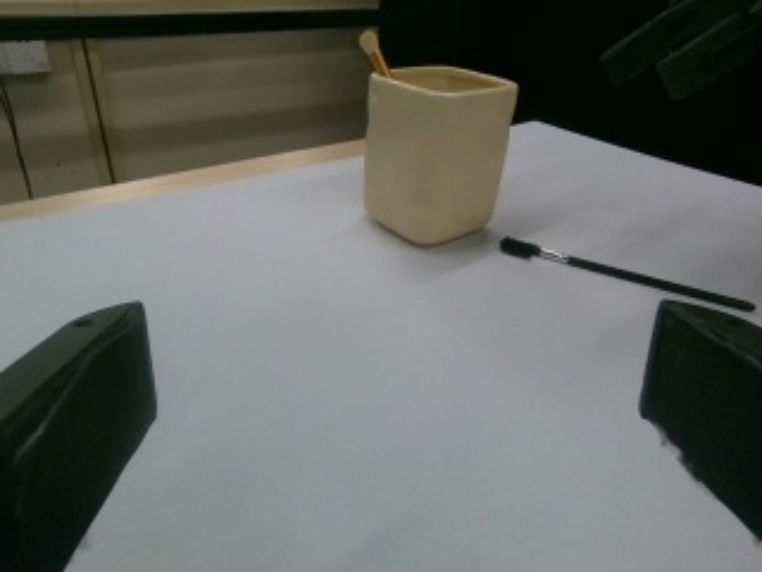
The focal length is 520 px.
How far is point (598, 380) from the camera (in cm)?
26.4
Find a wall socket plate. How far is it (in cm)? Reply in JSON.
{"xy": [20, 56], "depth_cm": 119.8}
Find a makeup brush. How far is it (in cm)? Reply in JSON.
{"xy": [367, 39], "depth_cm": 35.3}
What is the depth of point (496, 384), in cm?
25.8
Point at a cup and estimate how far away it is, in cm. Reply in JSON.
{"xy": [439, 108], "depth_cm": 31.9}
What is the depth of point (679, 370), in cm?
8.4
